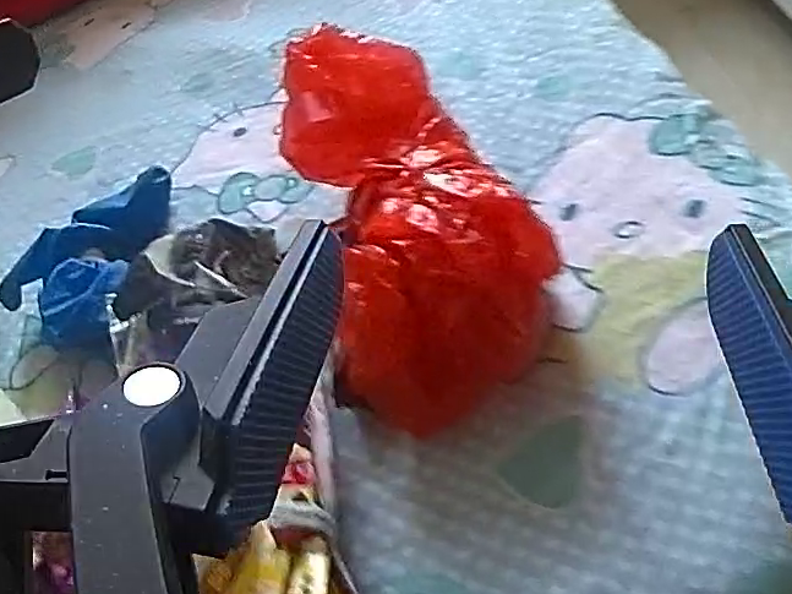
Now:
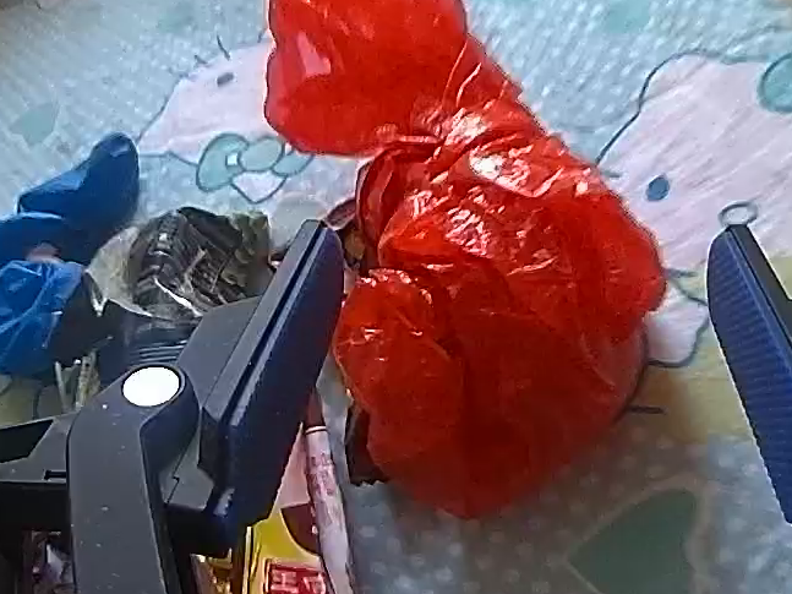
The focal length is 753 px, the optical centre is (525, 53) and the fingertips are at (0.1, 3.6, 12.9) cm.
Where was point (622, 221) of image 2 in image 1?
[530, 216]
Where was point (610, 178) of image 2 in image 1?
[532, 200]
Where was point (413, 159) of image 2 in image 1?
[386, 179]
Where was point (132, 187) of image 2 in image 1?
[166, 210]
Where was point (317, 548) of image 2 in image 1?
[308, 445]
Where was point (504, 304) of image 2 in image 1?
[447, 266]
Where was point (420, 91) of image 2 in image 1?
[394, 134]
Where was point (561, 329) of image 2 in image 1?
[487, 288]
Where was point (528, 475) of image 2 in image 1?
[463, 403]
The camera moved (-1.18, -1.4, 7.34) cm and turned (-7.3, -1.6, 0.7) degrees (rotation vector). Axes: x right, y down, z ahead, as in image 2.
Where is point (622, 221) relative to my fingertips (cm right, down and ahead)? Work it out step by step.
In image 1: (530, 216)
Lens distortion: small
With the camera's turn undone = (530, 216) rotated by (7.3, 1.6, -0.7) degrees = (552, 118)
Shift in y = 118 - 221 = -103 px
Pixels from centre = 118 - 53 = 65 px
Depth = (focal length * move down - pixels from centre * move ahead) / shift = (753 * (-1.4) - 65 * 7.34) / (-103) = (-1054.2 - 477.1) / (-103) = -1531.3 / (-103) = 14.9 cm
Right of the camera = (x - centre x) * depth / focal length = (622 - 525) * 14.9 / 753 = 1.9 cm
Down from the camera = (y - centre y) * depth / focal length = (221 - 53) * 14.9 / 753 = 3.3 cm
From the fingertips = (right, down, depth) - fingertips = (1.9, 3.3, 14.9) - (0.1, 3.6, 12.9) = (1.8, -0.3, 2.0) cm
Would closing now pinch that exact spot? no
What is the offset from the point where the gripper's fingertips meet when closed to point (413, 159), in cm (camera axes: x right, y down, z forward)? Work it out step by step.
In image 1: (386, 179)
Lens distortion: small
With the camera's turn undone = (386, 179) rotated by (7.3, 1.6, -0.7) degrees = (410, 83)
Shift in y = 83 - 159 = -76 px
Pixels from centre = 83 - 53 = 30 px
Depth = (focal length * move down - pixels from centre * move ahead) / shift = (753 * (-1.4) - 30 * 7.34) / (-76) = (-1054.2 - 220.2) / (-76) = -1274.4 / (-76) = 16.8 cm
Right of the camera = (x - centre x) * depth / focal length = (413 - 525) * 16.8 / 753 = -2.5 cm
Down from the camera = (y - centre y) * depth / focal length = (159 - 53) * 16.8 / 753 = 2.4 cm
From the fingertips = (right, down, depth) - fingertips = (-2.5, 2.4, 16.8) - (0.1, 3.6, 12.9) = (-2.6, -1.2, 3.9) cm
Would closing now pinch that exact spot? no
